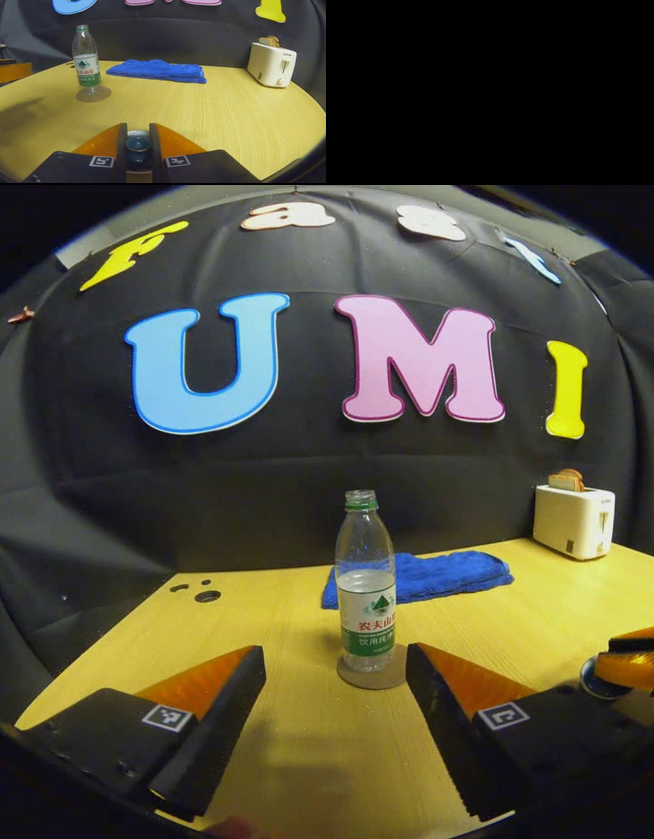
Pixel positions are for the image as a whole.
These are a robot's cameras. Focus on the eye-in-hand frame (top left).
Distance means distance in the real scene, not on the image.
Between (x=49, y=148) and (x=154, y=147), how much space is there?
0.205m

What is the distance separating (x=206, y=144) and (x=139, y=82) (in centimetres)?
32.3

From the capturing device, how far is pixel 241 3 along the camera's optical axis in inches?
16.59

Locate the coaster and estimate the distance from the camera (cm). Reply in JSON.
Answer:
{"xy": [93, 93], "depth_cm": 36.4}

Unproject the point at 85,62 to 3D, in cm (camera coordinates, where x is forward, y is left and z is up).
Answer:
(30.0, 18.8, 7.8)

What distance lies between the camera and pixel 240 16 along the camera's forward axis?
1.507ft

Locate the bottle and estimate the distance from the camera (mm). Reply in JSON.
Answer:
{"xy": [86, 61], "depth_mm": 300}

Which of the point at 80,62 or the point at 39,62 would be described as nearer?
the point at 80,62

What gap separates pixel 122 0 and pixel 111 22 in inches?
4.88

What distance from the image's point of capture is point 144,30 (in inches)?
21.23

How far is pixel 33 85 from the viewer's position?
0.373 meters

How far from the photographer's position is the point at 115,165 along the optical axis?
0.072 meters

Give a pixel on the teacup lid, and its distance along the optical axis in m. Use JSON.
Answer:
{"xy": [138, 145], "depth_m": 0.112}

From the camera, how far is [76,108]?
0.963ft

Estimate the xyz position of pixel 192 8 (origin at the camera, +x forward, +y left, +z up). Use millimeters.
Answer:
(468, -135, 365)

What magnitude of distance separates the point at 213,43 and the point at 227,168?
59.8cm

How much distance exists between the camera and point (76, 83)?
16.83 inches

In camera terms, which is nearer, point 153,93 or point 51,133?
point 51,133

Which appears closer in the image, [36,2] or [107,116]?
[107,116]

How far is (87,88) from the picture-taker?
0.349 metres
